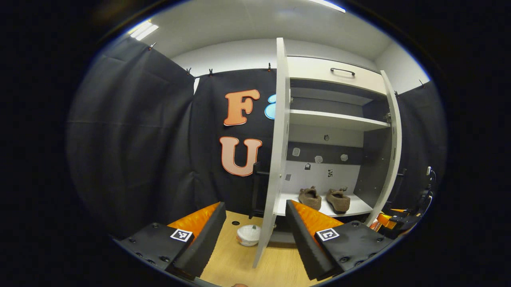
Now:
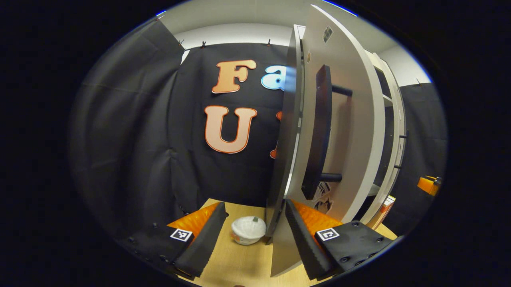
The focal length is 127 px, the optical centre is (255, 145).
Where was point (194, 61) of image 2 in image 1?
[205, 90]
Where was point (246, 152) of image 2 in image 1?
[255, 174]
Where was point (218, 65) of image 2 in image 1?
[227, 97]
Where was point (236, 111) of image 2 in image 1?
[245, 141]
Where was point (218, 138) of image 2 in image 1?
[232, 164]
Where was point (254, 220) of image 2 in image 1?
[253, 227]
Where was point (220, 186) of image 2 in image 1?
[235, 201]
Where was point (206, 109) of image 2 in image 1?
[221, 139]
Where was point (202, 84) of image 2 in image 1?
[215, 115]
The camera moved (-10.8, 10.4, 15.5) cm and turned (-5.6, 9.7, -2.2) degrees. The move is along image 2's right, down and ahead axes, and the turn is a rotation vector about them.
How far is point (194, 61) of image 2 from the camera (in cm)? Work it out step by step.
Same point in image 1: (205, 90)
Lens distortion: too large to triangulate
Depth by eye ~ 75.8 cm
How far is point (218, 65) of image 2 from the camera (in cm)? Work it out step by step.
Same point in image 1: (227, 97)
Lens distortion: too large to triangulate
Depth by eye ~ 74.9 cm
